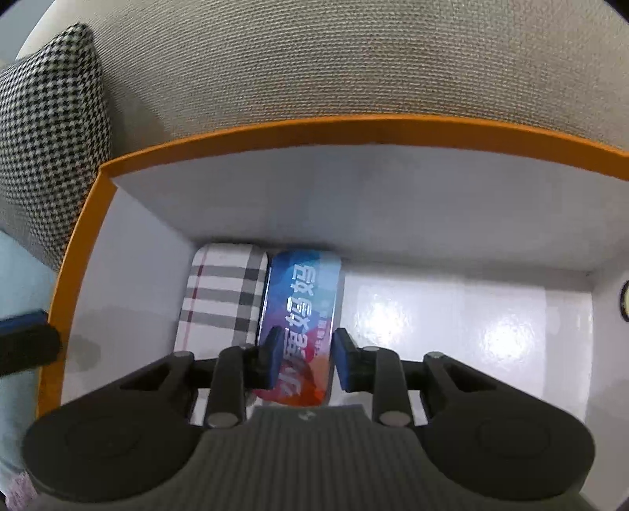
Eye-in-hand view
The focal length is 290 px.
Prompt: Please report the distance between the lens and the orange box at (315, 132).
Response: 0.112 m from the camera.

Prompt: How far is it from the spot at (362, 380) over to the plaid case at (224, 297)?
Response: Approximately 0.128 m.

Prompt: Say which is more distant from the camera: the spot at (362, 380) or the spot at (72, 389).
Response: the spot at (72, 389)

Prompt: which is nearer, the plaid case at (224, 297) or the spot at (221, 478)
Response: The spot at (221, 478) is nearer the lens.

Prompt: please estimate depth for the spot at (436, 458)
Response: Looks like 0.043 m.

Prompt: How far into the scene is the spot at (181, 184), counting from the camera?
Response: 0.162 m from the camera.

